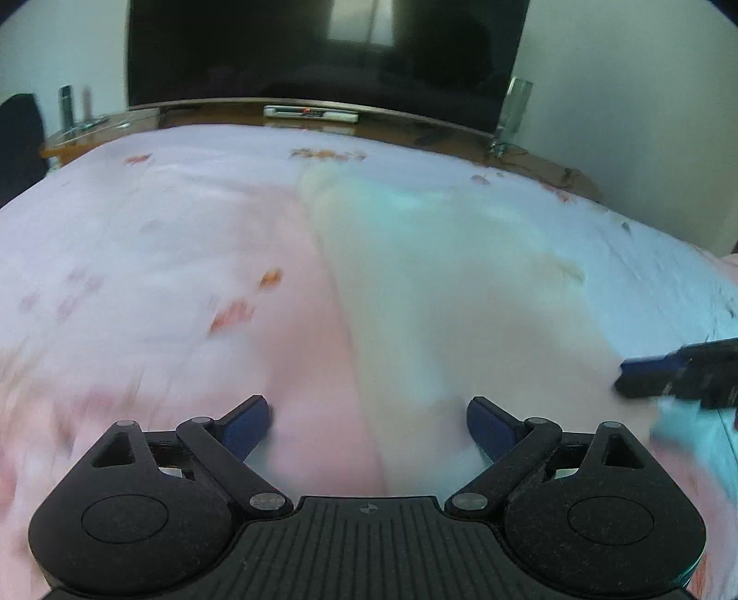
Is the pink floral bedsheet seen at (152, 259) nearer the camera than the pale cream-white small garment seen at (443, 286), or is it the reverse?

pale cream-white small garment

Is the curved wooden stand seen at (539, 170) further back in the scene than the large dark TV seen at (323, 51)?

yes

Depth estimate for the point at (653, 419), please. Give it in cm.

17.1

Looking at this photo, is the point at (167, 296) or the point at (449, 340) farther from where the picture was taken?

point at (167, 296)

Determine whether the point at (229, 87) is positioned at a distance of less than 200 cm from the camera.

yes

